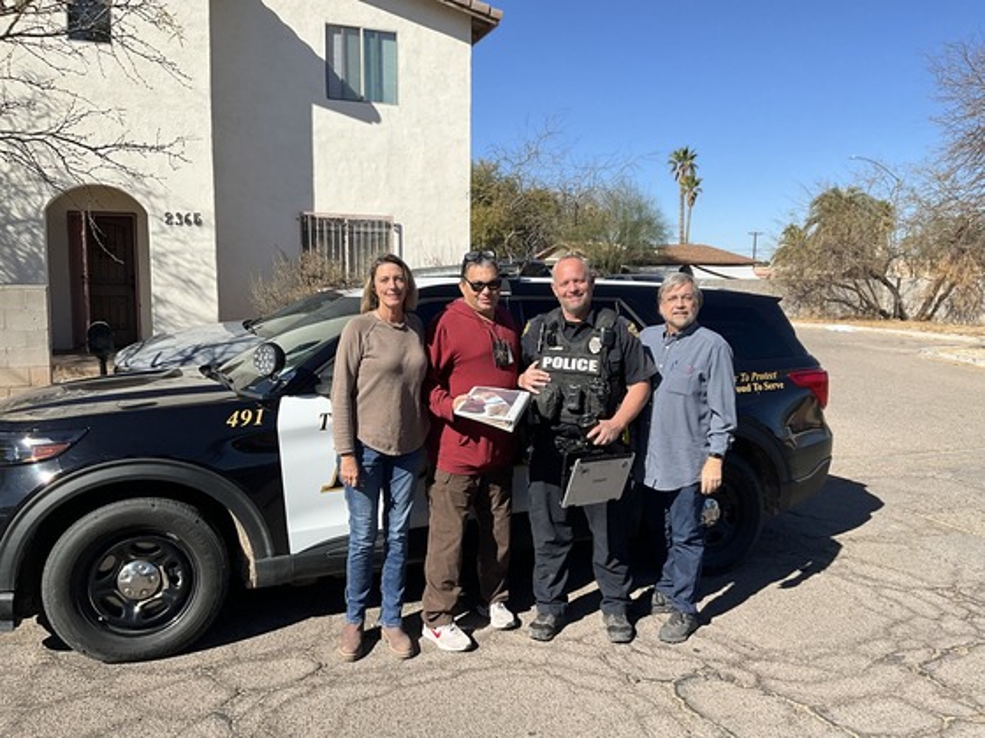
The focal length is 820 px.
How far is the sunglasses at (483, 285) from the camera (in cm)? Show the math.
Opposite edges: (467, 283), (502, 281)
Real span ≈ 15.6 cm
Span in the image = √((502 − 467)² + (283 − 281)²) = 35 px
Distance = focal length × real span / span in the image = 820 × 15.6 / 35 = 365.5 cm
